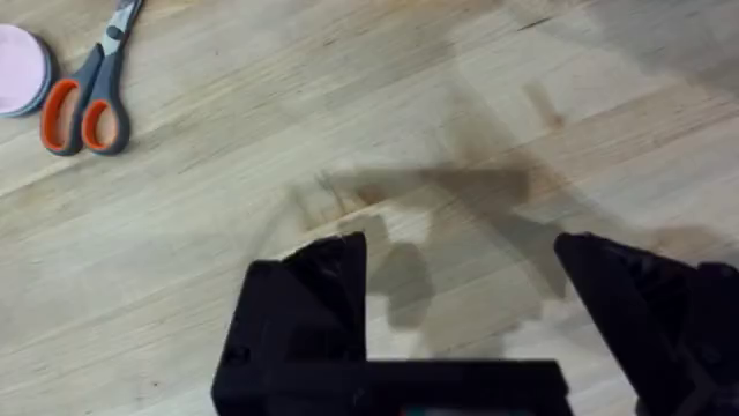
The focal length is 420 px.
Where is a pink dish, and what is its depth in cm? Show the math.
Location: (21, 72)
Endpoints: (30, 32), (30, 112)
Size in pixels = 112 - 32 = 80 px
Actual size ~ 7.0 cm
Distance from the camera = focal length * actual size / size in pixels = 420 * 7.0 / 80 = 36.8 cm
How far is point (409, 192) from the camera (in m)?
0.362
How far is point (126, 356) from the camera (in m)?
0.378
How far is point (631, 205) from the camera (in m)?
0.348
